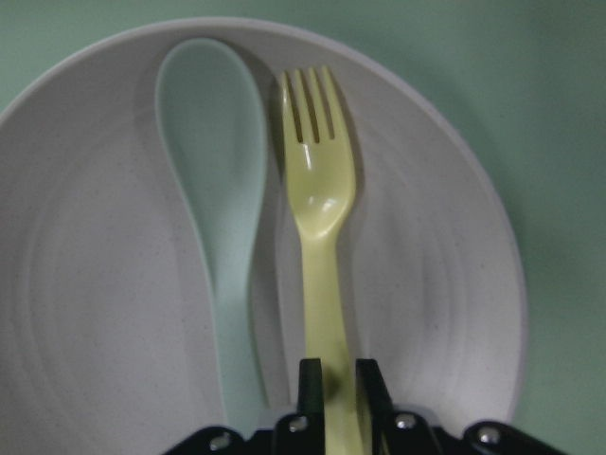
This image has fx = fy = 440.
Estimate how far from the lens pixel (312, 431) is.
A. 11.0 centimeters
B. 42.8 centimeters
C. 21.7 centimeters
A
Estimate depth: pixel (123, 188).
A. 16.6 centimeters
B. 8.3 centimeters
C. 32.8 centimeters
A
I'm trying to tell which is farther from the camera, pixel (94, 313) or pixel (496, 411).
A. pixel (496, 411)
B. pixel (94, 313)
B
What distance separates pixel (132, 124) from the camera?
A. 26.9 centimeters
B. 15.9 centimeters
B
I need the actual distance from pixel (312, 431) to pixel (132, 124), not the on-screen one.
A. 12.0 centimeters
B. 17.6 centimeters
A
